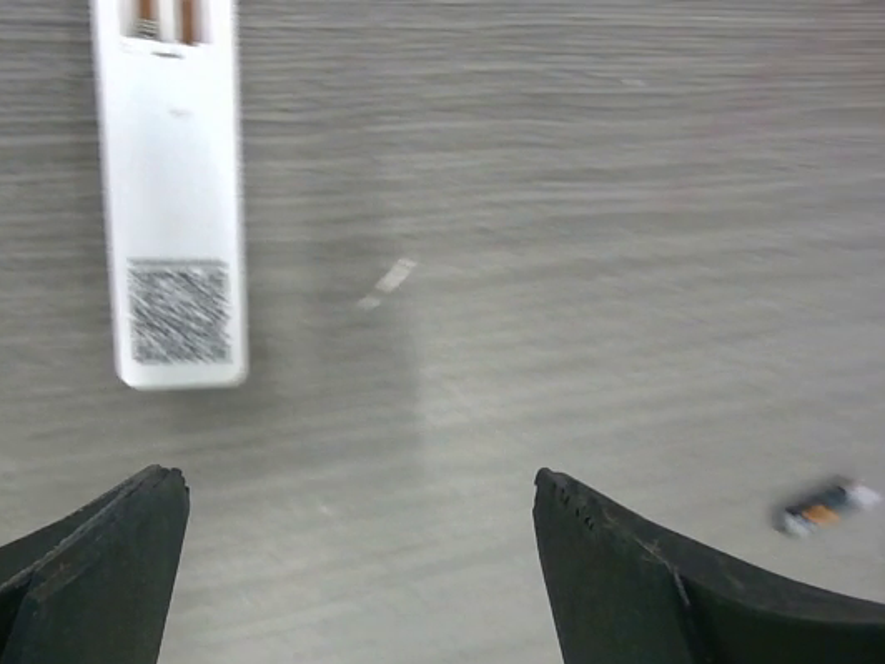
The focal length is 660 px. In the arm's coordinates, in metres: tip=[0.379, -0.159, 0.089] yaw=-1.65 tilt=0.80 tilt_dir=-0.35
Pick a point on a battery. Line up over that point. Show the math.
Battery: pixel (840, 498)
Where the gripper would land: (305, 433)
Offset right in the image ≈ 0.235 m
Offset up in the image ≈ -0.039 m
Image right, in the arm's axes = (cos(yaw), sin(yaw)) = (cos(-1.65), sin(-1.65)) = (-0.079, -0.997)
Image up, in the arm's axes = (-sin(yaw), cos(yaw)) = (0.997, -0.079)
Move = offset right × image right + offset up × image up = 0.235 × (-0.079, -0.997) + (-0.039) × (0.997, -0.079) = (-0.057, -0.231) m
Goal = tip + move = (0.379, -0.159) + (-0.057, -0.231) = (0.322, -0.390) m
Length of the move = √((-0.057)² + (-0.231)²) = 0.238 m
Lined up before moving (within 0.02 m)? 0.238 ≥ 0.02, so no
